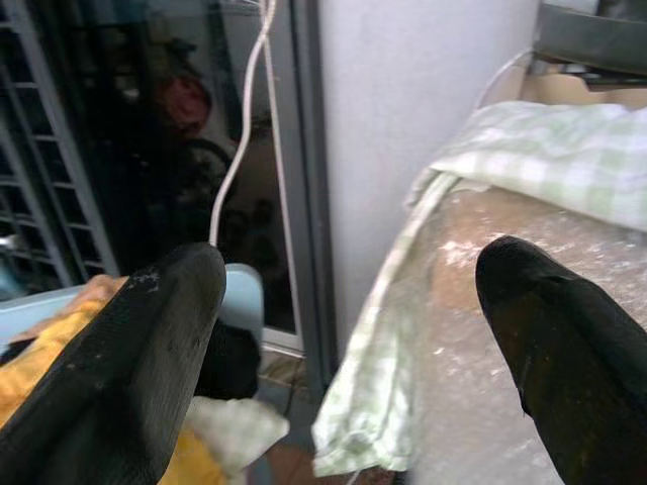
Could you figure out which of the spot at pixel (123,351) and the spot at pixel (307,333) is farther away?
spot at pixel (307,333)

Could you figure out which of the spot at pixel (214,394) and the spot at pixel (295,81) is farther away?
spot at pixel (295,81)

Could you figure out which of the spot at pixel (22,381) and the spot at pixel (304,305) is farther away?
spot at pixel (304,305)

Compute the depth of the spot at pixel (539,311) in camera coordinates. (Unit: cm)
7.6

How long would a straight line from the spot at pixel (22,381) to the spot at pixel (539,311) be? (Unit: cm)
46.5

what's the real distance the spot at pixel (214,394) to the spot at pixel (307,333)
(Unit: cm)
58.3

